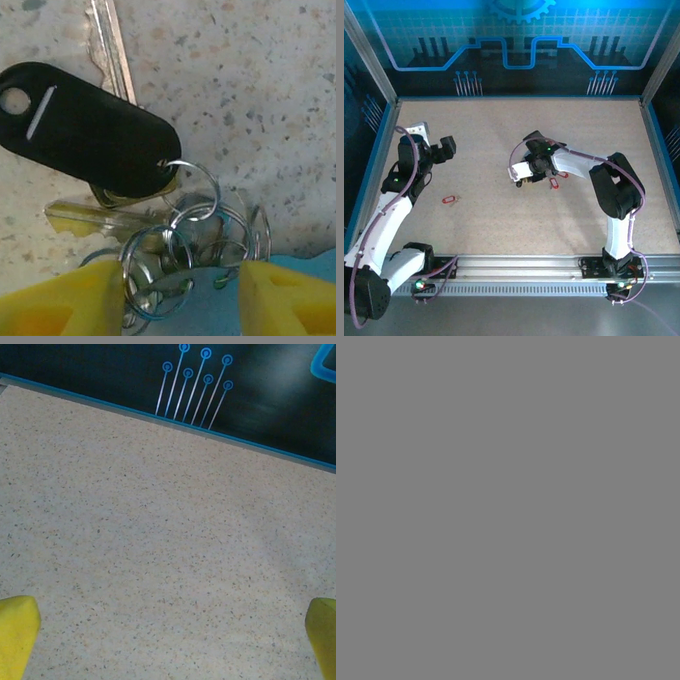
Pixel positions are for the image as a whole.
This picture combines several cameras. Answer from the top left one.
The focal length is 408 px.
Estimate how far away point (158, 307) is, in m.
0.12
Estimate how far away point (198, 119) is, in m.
0.11
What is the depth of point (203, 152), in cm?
11.3
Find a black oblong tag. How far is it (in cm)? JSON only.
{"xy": [81, 130], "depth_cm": 9.5}
